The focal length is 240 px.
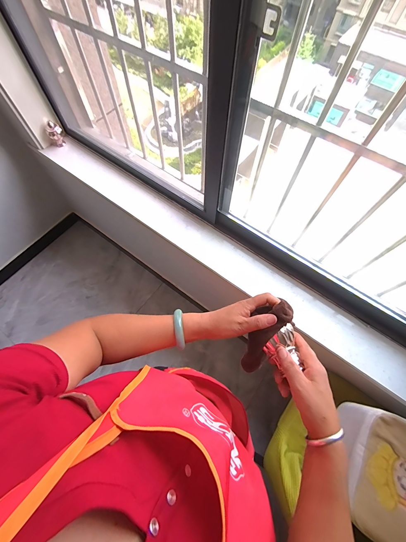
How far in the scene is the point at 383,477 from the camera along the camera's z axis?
0.564 m

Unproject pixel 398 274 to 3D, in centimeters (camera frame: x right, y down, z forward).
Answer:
(63.5, 1.0, 76.4)

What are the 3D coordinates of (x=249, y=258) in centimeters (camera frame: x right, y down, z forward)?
(17.1, -4.7, 87.3)

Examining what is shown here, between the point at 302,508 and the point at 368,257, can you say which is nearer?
the point at 302,508

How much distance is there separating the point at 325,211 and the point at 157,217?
60.3 centimetres

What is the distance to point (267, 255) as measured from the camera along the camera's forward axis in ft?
3.003

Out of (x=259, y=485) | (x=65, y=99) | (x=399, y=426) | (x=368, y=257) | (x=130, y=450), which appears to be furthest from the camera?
(x=65, y=99)

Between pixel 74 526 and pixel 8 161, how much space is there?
1.541 m

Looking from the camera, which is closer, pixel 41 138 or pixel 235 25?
pixel 235 25

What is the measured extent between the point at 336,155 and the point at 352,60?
19.0 centimetres

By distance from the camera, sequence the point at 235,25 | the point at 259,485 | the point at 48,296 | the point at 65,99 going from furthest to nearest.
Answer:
1. the point at 48,296
2. the point at 65,99
3. the point at 235,25
4. the point at 259,485

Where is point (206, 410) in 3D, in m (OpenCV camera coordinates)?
(0.005, 0.190, 0.322)

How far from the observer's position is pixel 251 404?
123.9 cm

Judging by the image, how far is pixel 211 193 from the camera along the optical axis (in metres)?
0.796

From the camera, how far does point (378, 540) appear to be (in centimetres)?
52.9

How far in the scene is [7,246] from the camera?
146.1cm

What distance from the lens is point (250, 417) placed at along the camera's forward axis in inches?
47.61

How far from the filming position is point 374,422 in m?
0.603

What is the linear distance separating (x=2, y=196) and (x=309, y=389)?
1.659m

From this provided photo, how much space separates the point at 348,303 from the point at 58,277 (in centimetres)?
165.5

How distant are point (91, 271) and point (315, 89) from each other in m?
1.499

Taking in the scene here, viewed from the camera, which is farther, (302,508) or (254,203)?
(254,203)

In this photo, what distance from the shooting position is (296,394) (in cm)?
32.4
